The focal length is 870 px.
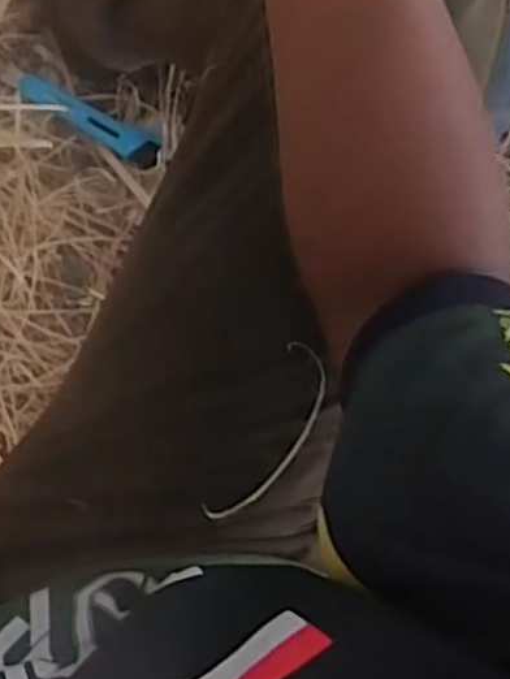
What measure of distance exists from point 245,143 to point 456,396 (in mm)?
179

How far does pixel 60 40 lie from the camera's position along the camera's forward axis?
0.80m

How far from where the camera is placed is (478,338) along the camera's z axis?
0.31 metres

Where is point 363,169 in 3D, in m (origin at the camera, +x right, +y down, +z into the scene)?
(0.041, -0.065, 0.339)

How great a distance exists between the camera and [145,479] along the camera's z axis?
435 mm

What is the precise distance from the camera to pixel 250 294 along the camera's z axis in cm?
41.5

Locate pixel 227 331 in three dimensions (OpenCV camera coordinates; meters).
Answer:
(-0.014, -0.004, 0.422)

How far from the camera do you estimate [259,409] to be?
16.62 inches

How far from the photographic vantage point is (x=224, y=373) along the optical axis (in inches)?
16.66

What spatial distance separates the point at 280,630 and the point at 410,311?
0.415 ft

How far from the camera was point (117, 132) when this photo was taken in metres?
0.77

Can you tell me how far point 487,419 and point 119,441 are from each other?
216 mm

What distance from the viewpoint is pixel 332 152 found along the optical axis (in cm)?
34.6

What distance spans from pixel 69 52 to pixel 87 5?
0.433ft

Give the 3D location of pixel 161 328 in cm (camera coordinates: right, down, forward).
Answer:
(-4.7, -0.6, 43.9)

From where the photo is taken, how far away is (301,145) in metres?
0.36

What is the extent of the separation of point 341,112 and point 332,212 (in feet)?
0.13
